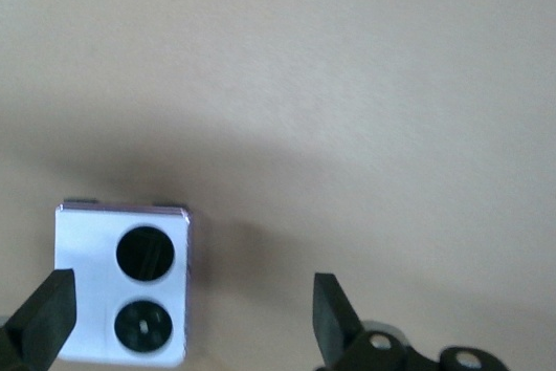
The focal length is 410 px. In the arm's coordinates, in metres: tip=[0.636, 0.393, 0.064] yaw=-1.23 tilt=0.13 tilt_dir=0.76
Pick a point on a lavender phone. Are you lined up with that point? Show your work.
Lavender phone: at (125, 283)
Where the gripper would land: (211, 238)
Gap right in the image ≈ -0.047 m
Gap up in the image ≈ -0.021 m
Image right, in the arm's axes = (cos(yaw), sin(yaw)) = (cos(-1.23), sin(-1.23)) = (0.334, -0.942)
Image up, in the arm's axes = (-sin(yaw), cos(yaw)) = (0.942, 0.334)
Move = gap right · image right + gap up · image up = -0.047 · (0.334, -0.942) + (-0.021) · (0.942, 0.334) = (-0.035, 0.037) m
Target = tip + move = (0.636, 0.393) + (-0.035, 0.037) = (0.601, 0.430) m
Length of the move = √((-0.035)² + 0.037²) = 0.051 m
Lined up (within 0.02 m)? 0.051 ≥ 0.02, so no
